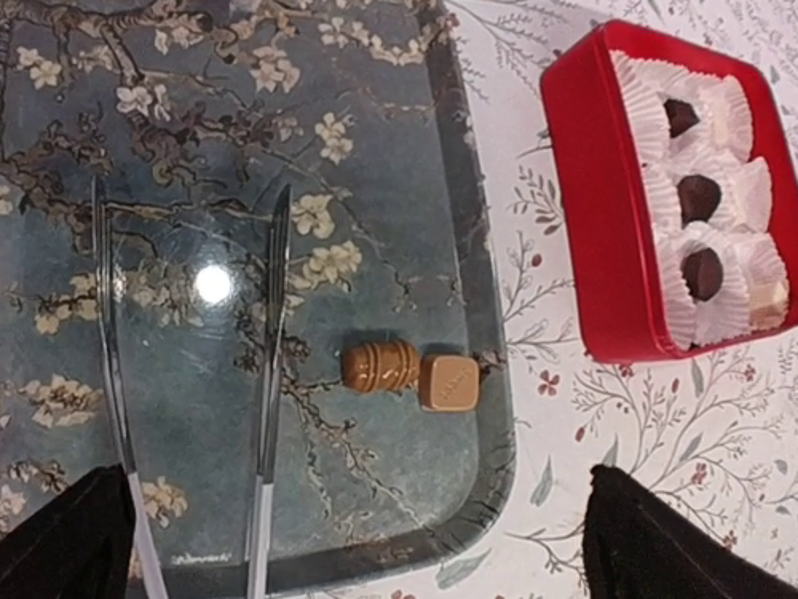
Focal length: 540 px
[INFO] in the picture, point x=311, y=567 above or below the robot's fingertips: Below
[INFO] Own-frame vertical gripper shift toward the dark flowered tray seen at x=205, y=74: Up
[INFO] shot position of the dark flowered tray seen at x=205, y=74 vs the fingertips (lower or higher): Higher
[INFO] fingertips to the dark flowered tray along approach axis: 19 cm
